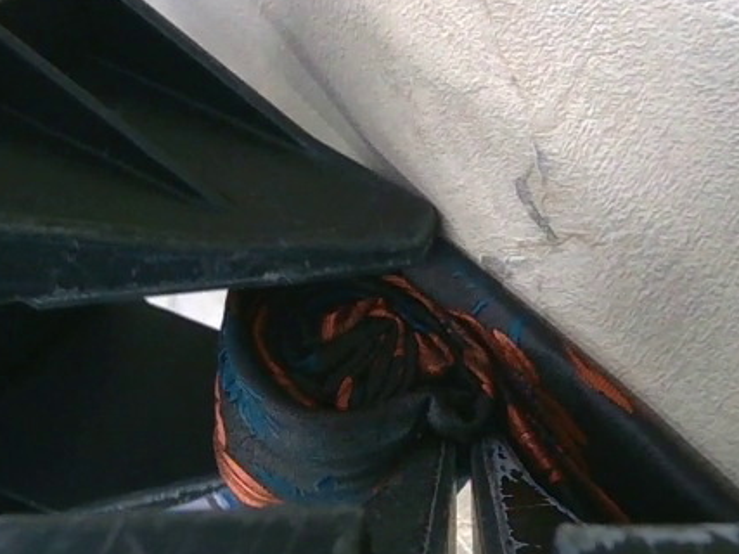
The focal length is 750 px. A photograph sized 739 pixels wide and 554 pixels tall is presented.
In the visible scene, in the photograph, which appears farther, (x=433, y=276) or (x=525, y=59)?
(x=433, y=276)

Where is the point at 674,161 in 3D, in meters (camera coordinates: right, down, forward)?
(0.038, -0.014, 0.089)

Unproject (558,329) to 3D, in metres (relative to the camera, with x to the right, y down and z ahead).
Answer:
(0.032, 0.009, 0.125)

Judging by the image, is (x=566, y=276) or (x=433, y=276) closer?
(x=566, y=276)

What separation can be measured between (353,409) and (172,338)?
0.245ft

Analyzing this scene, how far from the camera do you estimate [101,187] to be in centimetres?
12.7

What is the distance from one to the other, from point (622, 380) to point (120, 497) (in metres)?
0.107

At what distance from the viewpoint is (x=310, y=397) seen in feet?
0.446

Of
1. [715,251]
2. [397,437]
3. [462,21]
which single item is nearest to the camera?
[715,251]

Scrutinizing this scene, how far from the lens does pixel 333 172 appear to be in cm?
13.9

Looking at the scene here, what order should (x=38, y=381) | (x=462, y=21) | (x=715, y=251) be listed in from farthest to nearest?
(x=38, y=381), (x=462, y=21), (x=715, y=251)

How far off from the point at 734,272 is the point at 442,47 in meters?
0.057

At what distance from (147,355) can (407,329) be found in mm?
77

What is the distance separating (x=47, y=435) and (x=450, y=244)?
99 mm

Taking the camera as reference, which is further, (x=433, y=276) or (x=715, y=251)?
(x=433, y=276)

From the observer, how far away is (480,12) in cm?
10.6

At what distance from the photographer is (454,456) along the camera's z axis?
0.407 feet

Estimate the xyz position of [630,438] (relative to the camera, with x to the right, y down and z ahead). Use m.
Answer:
(0.041, 0.025, 0.114)

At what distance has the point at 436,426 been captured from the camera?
13.0 centimetres

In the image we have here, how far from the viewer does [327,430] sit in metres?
0.131

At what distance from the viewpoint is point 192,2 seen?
0.618 ft

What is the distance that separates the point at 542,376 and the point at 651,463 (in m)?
0.023

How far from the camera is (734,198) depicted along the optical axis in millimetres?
84
